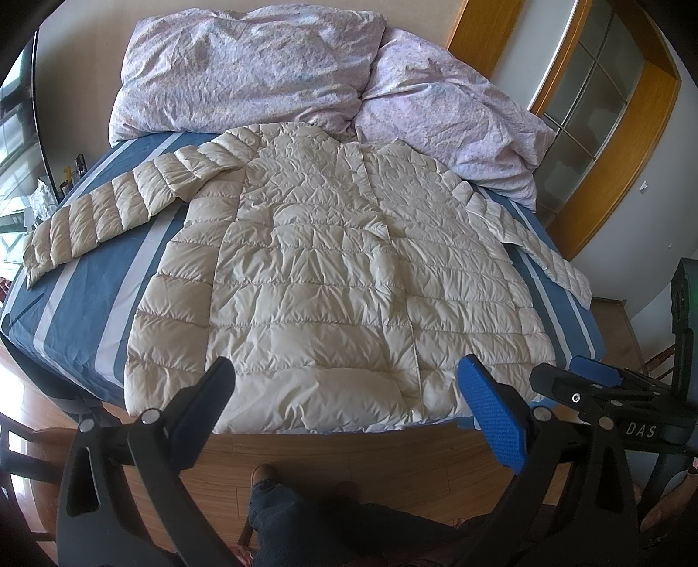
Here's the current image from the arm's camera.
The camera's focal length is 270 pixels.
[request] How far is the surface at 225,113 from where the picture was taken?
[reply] 44.9 cm
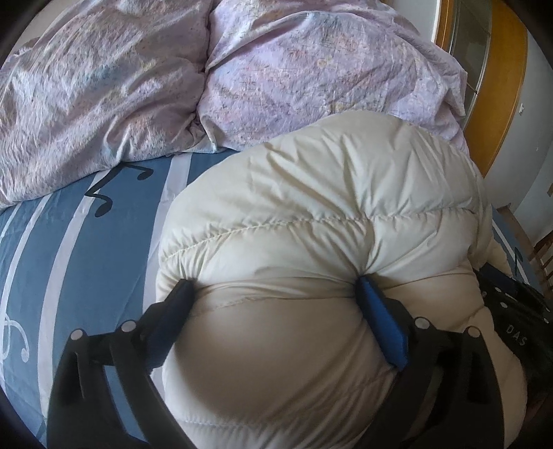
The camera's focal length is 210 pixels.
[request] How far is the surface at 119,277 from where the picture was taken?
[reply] 13.3 cm
